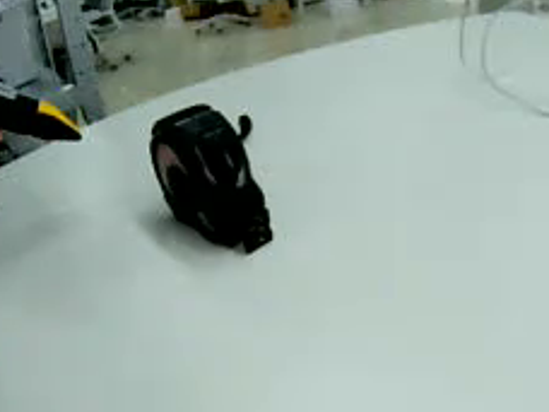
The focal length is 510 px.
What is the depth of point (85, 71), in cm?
100.0
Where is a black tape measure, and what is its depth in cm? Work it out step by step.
Pixel: (203, 174)
Opposite edges: (195, 107), (221, 245)
Size in the image = sqrt((221 - 195)^2 + (245 - 107)^2) = 140 px
True size: about 9.5 cm
Distance = focal length * true size / size in the image = 510 * 9.5 / 140 = 34.6 cm
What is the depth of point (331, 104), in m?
0.537
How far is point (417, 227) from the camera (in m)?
0.342
